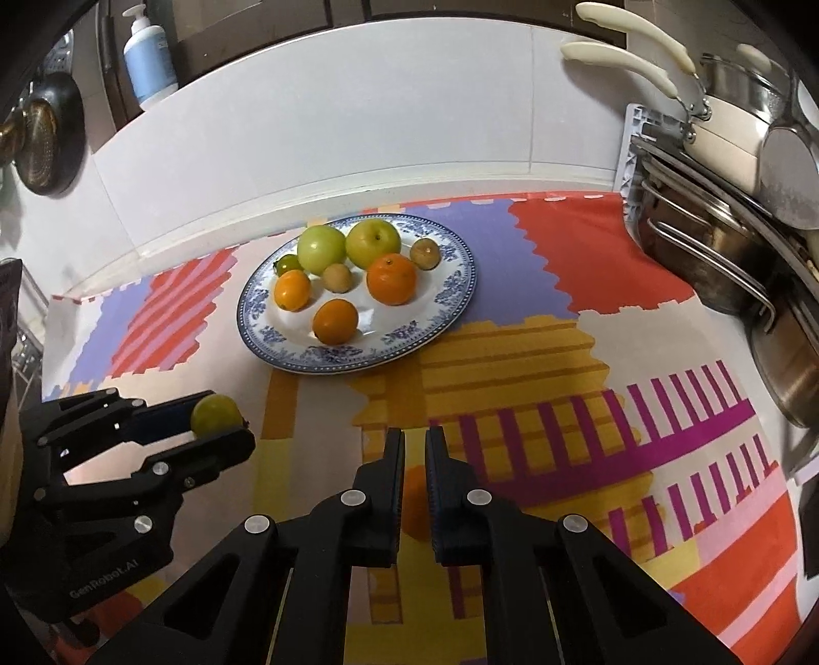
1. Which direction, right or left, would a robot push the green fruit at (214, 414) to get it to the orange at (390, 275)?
right
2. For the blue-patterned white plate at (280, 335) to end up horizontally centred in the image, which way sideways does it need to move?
right
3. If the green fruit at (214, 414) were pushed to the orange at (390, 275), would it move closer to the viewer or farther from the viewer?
farther
